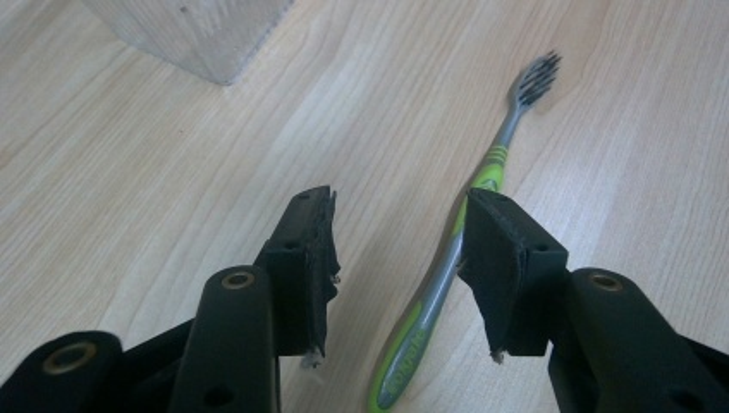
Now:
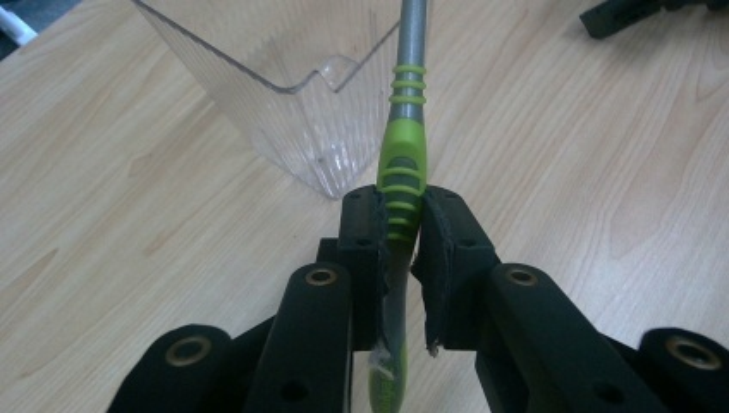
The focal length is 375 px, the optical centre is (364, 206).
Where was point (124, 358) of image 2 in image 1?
out of view
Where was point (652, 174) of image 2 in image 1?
[573, 25]
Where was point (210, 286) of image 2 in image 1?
[80, 200]
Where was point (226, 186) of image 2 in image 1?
[88, 84]
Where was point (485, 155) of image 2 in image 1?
[397, 21]
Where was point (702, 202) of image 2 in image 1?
[622, 48]
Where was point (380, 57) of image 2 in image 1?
out of view
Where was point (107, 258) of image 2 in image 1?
out of view
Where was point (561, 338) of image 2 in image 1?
on the gripper
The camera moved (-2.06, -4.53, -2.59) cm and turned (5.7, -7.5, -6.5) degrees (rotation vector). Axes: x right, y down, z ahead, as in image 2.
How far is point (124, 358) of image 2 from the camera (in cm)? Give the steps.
Same point in image 1: out of view, so can't triangulate
Estimated depth ≈ 20.6 cm
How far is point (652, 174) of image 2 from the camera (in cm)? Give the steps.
Same point in image 1: (573, 25)
Lens distortion: small
Without the rotation = (573, 25) rotated by (-5.7, 7.5, 6.5) degrees = (651, 84)
Disparity in y = 84 − 174 = -90 px
Pixels from centre = 84 − 206 = -122 px
Depth = (focal length × move down − pixels from centre × move ahead) ÷ disparity = (375 × (-4.53) − (-122) × (-2.59)) ÷ (-90) = (-1698.75 − 315.98) ÷ (-90) = -2014.73 ÷ (-90) = 22.4 cm
